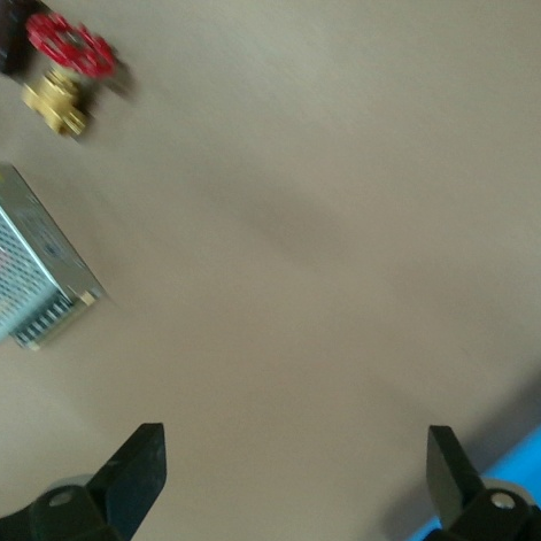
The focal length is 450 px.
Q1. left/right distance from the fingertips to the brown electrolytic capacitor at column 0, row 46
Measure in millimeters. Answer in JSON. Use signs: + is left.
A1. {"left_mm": 228}

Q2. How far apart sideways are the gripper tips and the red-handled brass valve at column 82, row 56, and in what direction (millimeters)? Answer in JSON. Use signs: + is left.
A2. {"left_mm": 153}

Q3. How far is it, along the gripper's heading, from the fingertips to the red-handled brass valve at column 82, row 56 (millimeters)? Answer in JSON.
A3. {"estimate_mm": 151}

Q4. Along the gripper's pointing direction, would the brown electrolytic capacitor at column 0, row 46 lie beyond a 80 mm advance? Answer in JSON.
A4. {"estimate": true}

